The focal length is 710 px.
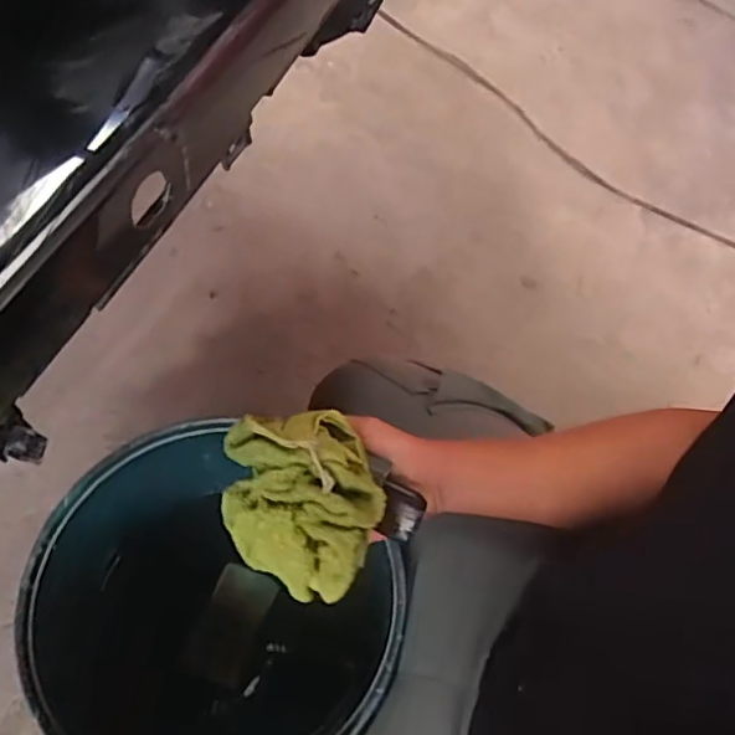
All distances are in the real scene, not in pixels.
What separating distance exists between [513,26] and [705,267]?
675mm

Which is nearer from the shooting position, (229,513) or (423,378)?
(229,513)

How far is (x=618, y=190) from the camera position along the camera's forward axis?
1.285 m

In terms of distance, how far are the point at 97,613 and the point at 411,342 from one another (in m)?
0.604

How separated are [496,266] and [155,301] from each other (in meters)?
0.546

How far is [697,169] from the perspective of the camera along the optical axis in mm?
1324

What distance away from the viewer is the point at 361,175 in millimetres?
1261

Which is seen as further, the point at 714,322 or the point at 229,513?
the point at 714,322

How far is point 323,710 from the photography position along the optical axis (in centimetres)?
70.1

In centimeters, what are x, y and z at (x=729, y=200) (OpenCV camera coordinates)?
(66.3, -30.6, 129.3)

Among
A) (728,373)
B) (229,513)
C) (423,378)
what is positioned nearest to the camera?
(229,513)

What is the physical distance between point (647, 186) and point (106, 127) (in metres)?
1.173

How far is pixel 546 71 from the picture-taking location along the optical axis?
1.405m

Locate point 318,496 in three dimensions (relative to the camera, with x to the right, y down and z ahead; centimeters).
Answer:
(-3.5, 9.3, 50.9)

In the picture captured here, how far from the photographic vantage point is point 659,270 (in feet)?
3.964

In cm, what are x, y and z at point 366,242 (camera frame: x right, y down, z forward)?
(-0.1, -20.5, 116.1)

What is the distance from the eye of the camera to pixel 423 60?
1401 mm

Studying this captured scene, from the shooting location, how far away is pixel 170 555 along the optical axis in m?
0.711

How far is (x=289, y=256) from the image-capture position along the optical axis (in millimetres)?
1127

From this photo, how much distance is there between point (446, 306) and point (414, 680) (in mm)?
678

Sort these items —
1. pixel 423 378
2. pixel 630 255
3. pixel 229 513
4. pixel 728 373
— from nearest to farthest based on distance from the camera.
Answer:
1. pixel 229 513
2. pixel 423 378
3. pixel 728 373
4. pixel 630 255

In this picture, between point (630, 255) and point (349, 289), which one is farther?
point (630, 255)

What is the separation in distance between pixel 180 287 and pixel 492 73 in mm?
775
